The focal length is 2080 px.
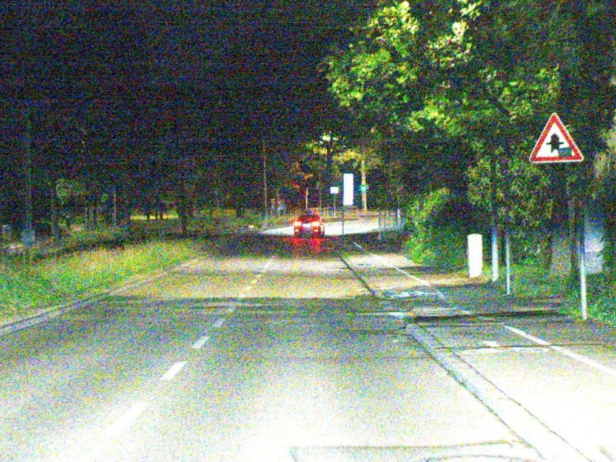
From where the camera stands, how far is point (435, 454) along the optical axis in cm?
1467

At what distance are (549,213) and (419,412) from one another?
36713 mm

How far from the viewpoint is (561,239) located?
181 ft

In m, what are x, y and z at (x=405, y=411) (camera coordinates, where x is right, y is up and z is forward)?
(0.85, -1.56, 18.01)

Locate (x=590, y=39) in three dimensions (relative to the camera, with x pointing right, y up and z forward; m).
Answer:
(3.53, 2.38, 25.97)

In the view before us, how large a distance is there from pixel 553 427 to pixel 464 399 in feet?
13.5

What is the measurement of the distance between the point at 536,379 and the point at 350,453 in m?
5.84

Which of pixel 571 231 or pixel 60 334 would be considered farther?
pixel 571 231

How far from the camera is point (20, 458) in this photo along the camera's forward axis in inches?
562

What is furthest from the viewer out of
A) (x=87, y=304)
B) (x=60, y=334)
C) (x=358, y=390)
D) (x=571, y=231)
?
(x=571, y=231)

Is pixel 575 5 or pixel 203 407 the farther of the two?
pixel 575 5

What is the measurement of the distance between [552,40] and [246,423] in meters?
11.0

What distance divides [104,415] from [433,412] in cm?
283

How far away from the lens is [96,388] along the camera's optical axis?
20855 millimetres

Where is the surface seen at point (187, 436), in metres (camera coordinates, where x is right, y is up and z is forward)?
(-0.92, -1.56, 15.77)

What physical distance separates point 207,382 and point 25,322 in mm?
12148

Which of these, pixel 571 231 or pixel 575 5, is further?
pixel 571 231

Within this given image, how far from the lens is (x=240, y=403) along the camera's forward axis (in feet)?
62.3

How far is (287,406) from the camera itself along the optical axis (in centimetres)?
1846

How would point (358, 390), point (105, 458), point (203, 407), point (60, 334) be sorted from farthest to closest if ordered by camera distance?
point (60, 334) → point (358, 390) → point (203, 407) → point (105, 458)

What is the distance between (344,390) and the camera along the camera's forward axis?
20.5 metres

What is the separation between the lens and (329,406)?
1849cm

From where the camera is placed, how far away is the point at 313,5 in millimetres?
46120
